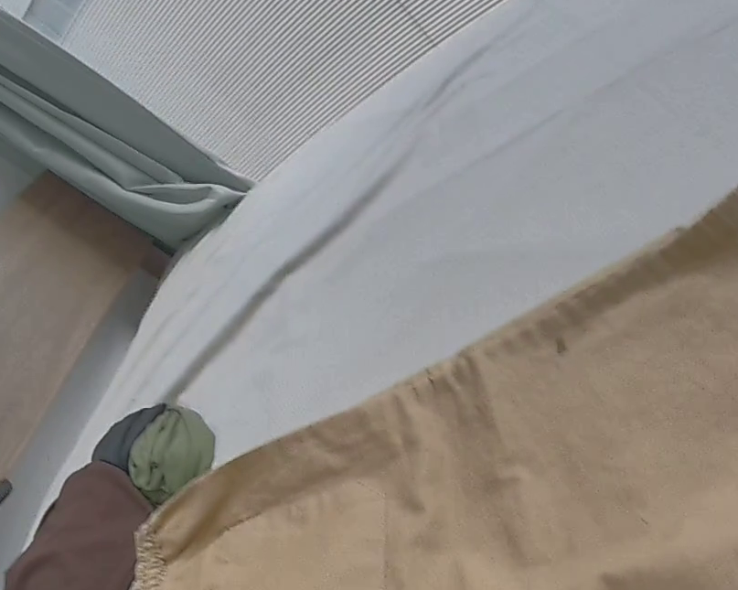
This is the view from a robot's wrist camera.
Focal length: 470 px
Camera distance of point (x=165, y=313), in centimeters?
Depth: 99 cm.
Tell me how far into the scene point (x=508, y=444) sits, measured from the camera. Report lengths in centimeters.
Roughly 24 cm.
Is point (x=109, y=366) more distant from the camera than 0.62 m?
Yes
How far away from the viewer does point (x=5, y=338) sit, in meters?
Somewhere near 0.87 m.
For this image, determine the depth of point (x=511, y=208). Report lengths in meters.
Somewhere near 0.41 m.
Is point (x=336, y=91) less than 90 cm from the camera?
No
